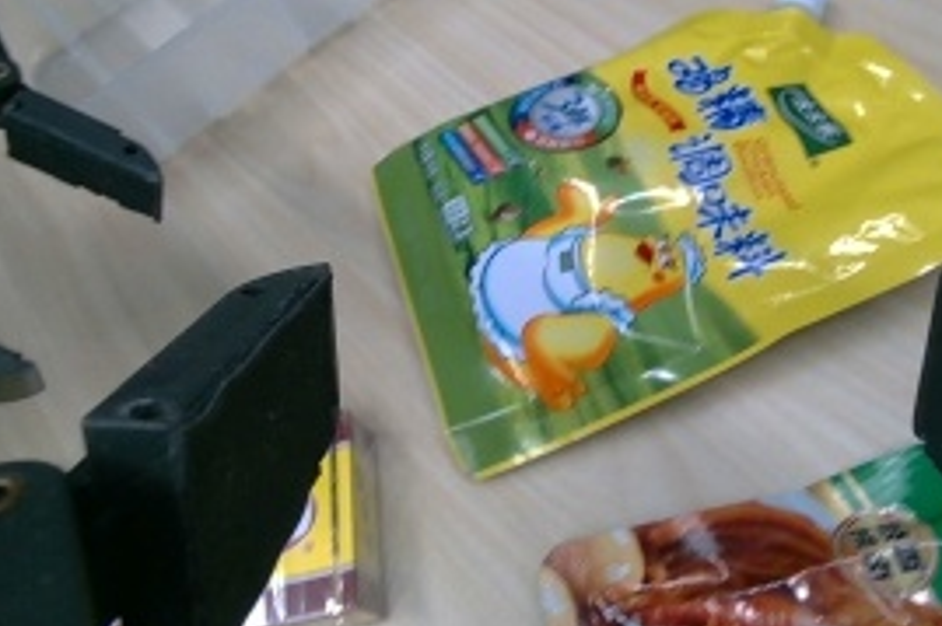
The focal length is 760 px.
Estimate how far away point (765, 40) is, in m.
0.294
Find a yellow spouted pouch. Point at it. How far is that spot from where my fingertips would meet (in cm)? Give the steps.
Where the fingertips would meet: pixel (613, 293), depth: about 11.2 cm
Yellow spouted pouch: pixel (688, 229), depth: about 25.6 cm
Ahead = object depth - fingertip depth = 25.6 - 11.2 = 14.4 cm
Right of the fingertips: about 3.7 cm
Down from the fingertips: about -1.3 cm
Total distance = sqrt(ahead^2 + right^2 + down^2) = sqrt(14.4^2 + 3.7^2 + (-1.3)^2) = 14.9 cm
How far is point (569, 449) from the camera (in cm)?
23.8
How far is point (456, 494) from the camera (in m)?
0.237
